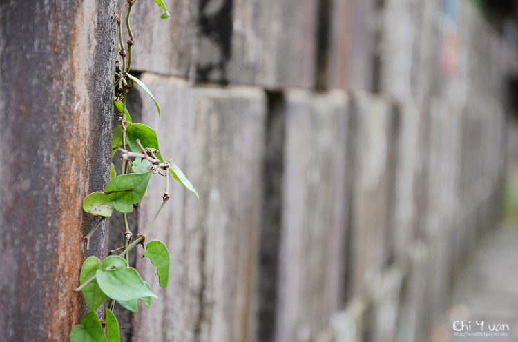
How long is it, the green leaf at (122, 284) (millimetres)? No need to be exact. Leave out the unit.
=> 44
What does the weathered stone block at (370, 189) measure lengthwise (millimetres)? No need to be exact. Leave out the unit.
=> 366
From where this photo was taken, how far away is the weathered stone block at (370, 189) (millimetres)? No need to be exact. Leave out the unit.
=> 1712
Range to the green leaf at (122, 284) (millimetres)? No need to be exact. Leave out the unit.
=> 632
